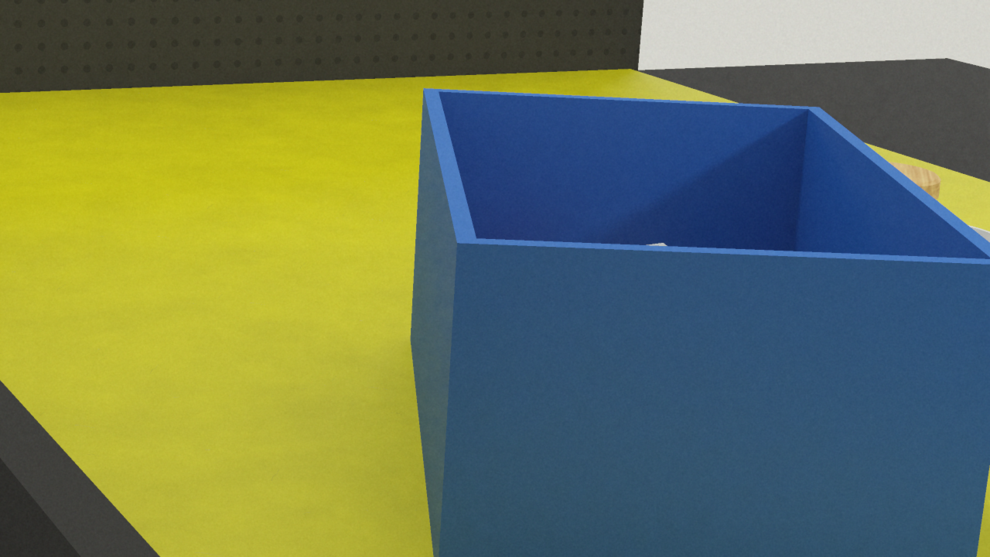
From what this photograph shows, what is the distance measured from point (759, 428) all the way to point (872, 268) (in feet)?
0.30

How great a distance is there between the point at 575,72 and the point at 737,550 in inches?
57.96

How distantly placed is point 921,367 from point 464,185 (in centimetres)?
41.7

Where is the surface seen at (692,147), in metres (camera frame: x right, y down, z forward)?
(0.129, -0.085, 1.219)

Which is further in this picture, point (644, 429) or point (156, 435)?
point (156, 435)

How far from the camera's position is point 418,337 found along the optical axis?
1.14 m

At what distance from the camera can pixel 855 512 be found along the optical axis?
89.3 centimetres

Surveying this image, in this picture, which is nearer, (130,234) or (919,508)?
(919,508)

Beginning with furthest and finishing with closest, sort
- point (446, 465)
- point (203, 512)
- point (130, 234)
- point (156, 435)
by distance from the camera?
point (130, 234), point (156, 435), point (203, 512), point (446, 465)

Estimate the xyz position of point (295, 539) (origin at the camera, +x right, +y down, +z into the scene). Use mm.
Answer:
(-99, 130, 932)

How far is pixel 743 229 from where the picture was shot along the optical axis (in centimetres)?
123.8

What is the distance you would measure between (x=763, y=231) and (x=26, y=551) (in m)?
0.75

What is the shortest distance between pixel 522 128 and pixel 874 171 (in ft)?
0.81

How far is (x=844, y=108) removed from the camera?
614.2 cm

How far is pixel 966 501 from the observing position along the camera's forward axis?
896mm

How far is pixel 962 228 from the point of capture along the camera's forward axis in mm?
927

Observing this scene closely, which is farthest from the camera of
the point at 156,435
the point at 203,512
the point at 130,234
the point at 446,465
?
the point at 130,234

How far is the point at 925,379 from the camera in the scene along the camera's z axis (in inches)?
34.52

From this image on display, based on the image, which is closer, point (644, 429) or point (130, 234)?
point (644, 429)

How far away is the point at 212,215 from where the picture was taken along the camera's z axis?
153.3 cm

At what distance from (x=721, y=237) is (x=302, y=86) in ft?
3.17

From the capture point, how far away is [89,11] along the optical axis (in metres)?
1.99

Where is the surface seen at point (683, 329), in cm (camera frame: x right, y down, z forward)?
(8.7, 2.4, 86.1)
